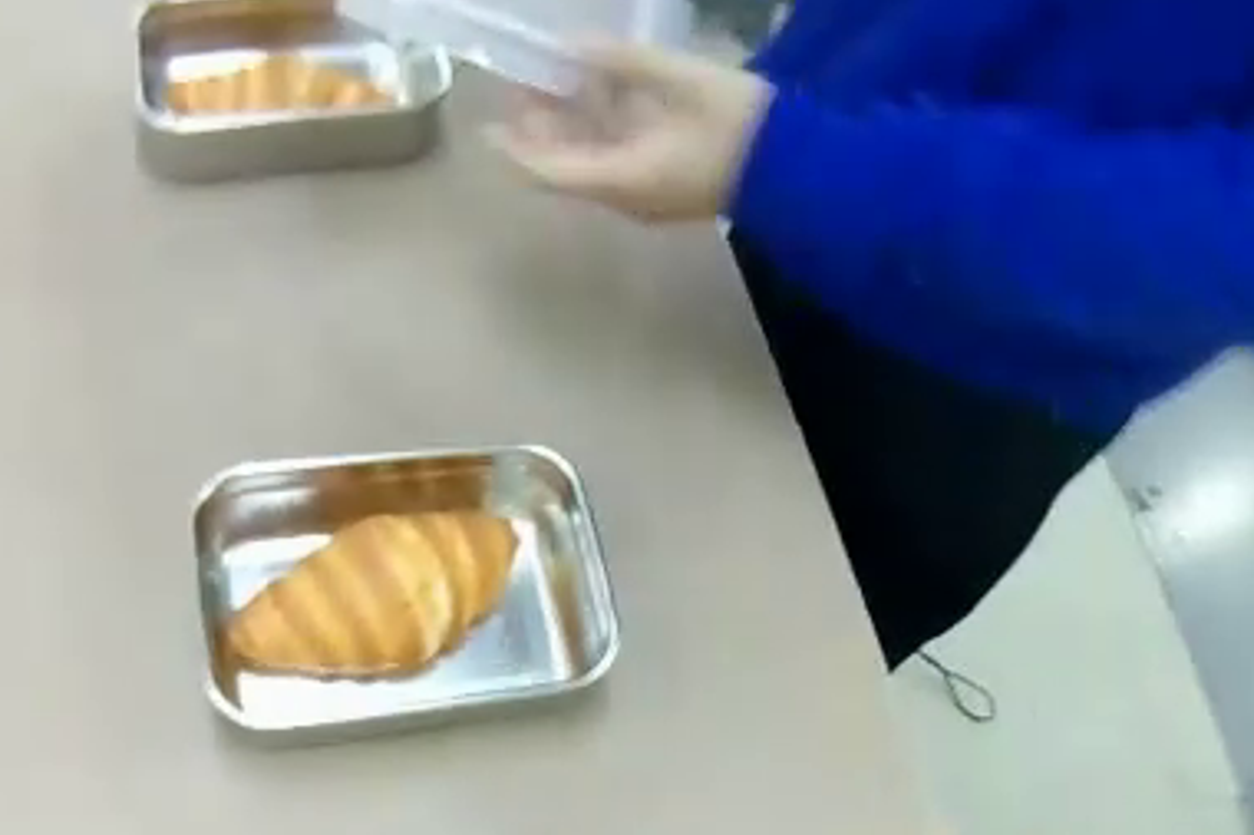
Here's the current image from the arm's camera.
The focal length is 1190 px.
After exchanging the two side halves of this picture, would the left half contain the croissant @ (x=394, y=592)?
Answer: no
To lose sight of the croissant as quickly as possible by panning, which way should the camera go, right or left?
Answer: right
